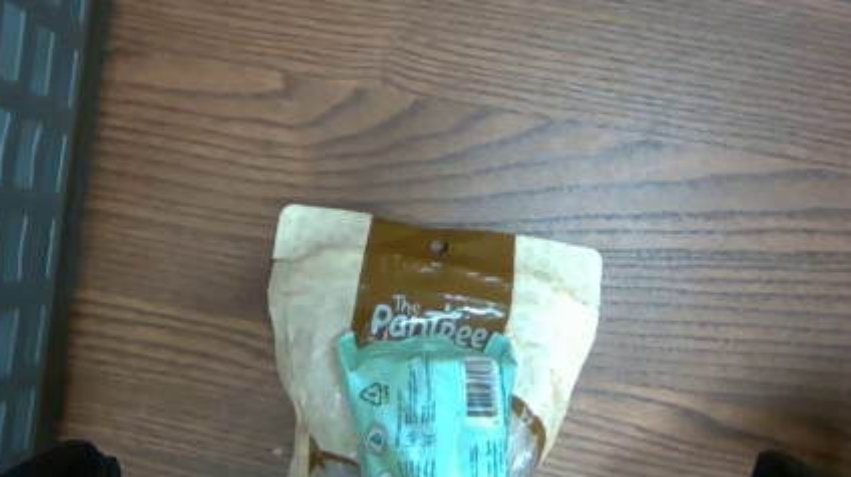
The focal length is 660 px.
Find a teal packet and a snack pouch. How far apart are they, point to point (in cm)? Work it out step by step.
Teal packet: at (428, 385), depth ~ 26.6 cm
Snack pouch: at (442, 297), depth ~ 29.1 cm
Offset across the image ~ 3.5 cm
Depth offset = 29.1 - 26.6 = 2.5 cm
Total distance = sqrt(offset across the image**2 + depth offset**2) = sqrt(3.5**2 + 2.5**2) = 4.3 cm
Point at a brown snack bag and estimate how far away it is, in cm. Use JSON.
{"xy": [384, 279], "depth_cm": 29.3}
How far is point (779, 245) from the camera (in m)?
0.31
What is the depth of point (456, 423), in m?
0.27
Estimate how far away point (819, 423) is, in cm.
31.1
